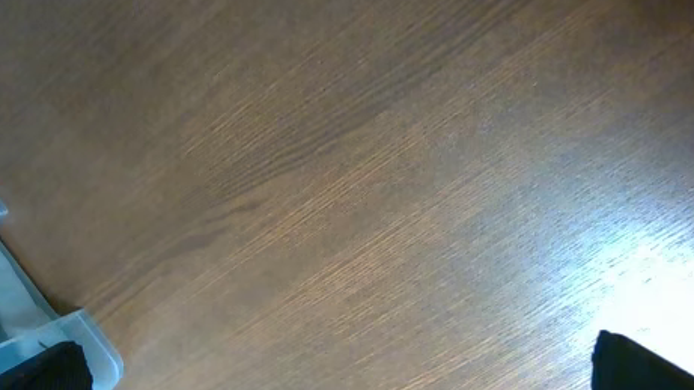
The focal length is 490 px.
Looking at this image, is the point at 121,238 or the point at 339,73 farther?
the point at 121,238

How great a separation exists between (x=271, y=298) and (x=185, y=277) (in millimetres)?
72

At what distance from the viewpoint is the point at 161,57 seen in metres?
0.366

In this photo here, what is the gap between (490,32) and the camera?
0.344 metres

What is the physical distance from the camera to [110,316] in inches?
15.80

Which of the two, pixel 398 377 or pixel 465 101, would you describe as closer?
pixel 465 101

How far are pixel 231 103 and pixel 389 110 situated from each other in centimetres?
11.9

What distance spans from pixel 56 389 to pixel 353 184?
0.294 meters

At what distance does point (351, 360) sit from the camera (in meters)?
0.387

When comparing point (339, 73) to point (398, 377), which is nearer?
point (339, 73)

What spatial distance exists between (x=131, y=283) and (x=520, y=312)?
30.8 cm

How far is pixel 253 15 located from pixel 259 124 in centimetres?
8.0

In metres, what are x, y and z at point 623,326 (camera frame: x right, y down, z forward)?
(0.201, 0.095, 0.364)

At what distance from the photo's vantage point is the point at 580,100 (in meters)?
0.345

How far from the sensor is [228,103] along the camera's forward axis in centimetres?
36.7

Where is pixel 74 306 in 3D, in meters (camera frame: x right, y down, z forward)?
(-0.232, 0.095, 0.403)

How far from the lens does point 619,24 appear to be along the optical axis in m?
0.336

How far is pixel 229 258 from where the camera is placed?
1.261 ft

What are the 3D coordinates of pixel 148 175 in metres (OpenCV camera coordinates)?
(-0.158, -0.016, 0.381)

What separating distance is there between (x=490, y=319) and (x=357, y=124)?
177 millimetres

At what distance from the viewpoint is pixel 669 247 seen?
35.4cm
